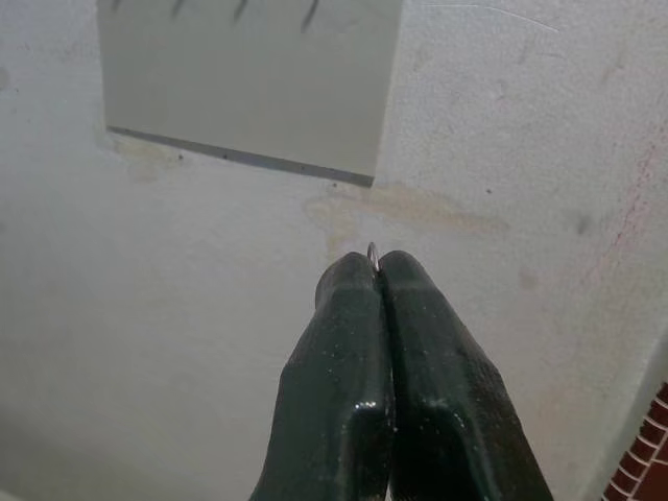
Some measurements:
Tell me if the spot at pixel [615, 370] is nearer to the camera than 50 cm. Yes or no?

Yes

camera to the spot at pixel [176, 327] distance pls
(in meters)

Approximately 0.525 m

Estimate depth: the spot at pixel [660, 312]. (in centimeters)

Approximately 34.8 cm

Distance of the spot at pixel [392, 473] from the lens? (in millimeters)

Approximately 65 mm

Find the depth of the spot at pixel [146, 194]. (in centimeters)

Approximately 47.3 cm

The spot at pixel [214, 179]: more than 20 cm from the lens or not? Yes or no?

Yes

